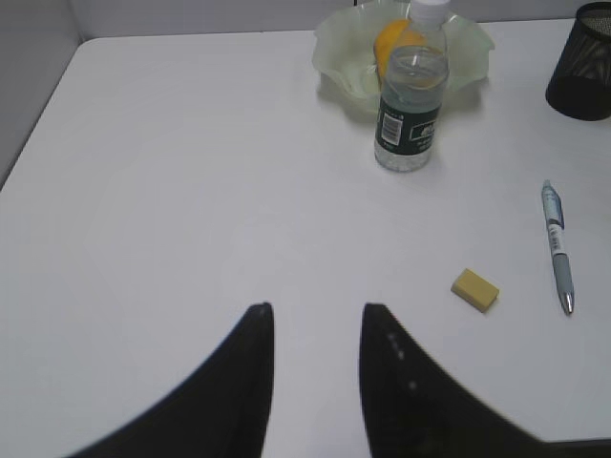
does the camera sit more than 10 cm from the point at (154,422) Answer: no
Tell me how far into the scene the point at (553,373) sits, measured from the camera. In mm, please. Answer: 349 mm
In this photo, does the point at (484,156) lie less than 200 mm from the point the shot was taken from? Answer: no
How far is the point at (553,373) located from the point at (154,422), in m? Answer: 0.358 m
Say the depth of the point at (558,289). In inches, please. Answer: 15.4 in
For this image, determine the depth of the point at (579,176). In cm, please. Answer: 47.8 cm
